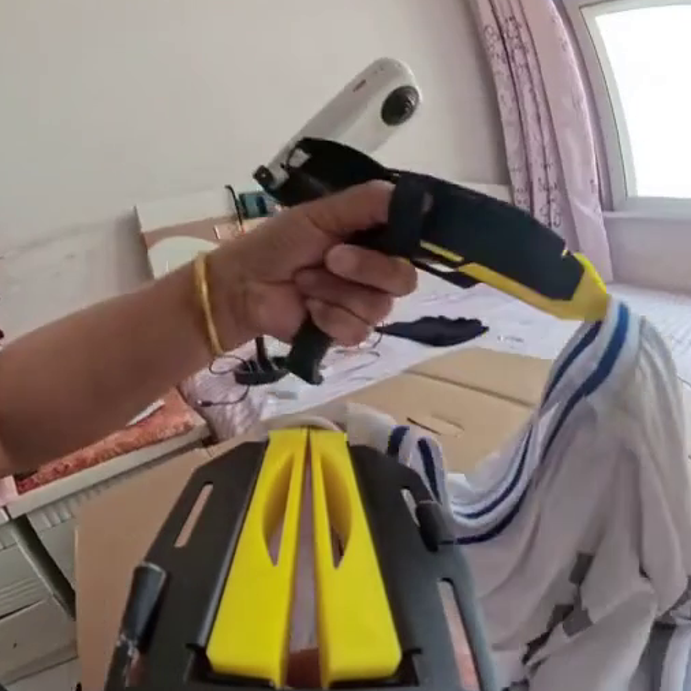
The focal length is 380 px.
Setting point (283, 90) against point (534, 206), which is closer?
point (283, 90)

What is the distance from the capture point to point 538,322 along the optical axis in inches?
46.90

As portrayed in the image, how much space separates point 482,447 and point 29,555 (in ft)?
3.363

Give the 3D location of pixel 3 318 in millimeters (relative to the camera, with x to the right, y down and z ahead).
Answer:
(-1076, -154, 939)

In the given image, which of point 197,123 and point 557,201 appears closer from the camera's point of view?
point 197,123

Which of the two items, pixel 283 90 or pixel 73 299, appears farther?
pixel 283 90

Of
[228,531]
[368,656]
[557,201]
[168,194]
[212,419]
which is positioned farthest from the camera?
[557,201]

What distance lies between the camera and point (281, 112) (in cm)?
141.1

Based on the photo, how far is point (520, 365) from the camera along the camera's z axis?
771mm

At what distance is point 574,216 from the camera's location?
6.049 feet

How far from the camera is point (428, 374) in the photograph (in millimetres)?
803

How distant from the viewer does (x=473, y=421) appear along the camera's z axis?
21.90 inches

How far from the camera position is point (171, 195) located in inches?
47.84

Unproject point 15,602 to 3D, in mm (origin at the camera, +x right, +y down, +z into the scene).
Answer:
(-844, 604, 586)

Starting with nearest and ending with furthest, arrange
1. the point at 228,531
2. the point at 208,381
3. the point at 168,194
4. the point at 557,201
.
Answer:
the point at 228,531 → the point at 208,381 → the point at 168,194 → the point at 557,201

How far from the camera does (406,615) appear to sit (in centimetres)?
5.8

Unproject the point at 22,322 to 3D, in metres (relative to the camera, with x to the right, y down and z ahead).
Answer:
(-1.020, -0.133, 0.976)

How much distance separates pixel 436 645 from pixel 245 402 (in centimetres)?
80.0

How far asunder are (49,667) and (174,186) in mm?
1594

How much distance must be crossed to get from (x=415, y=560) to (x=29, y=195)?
1.462 m

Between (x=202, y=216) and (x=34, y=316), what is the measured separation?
0.635 meters

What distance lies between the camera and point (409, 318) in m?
1.360

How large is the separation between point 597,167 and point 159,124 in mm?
2110
